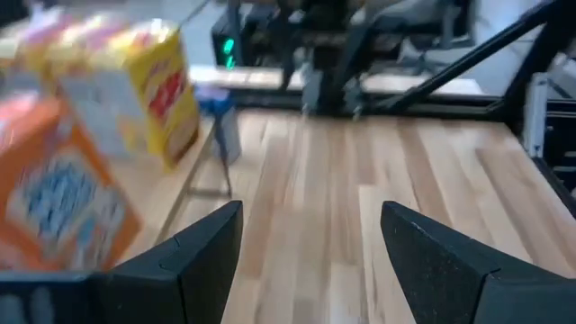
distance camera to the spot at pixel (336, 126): 24 inches
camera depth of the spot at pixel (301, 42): 13 inches
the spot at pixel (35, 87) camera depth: 10 inches
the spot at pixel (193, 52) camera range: 104 inches
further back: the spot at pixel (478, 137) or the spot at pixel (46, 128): the spot at pixel (478, 137)
